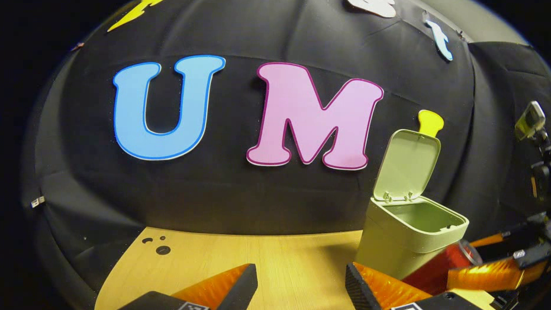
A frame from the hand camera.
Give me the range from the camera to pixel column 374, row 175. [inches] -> It's roughly 21.1 in from the lens.
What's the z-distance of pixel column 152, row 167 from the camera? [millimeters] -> Around 440 mm.
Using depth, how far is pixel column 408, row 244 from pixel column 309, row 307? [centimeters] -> About 28.6 cm.
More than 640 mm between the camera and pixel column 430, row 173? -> no
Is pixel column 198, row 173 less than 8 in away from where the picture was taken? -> no
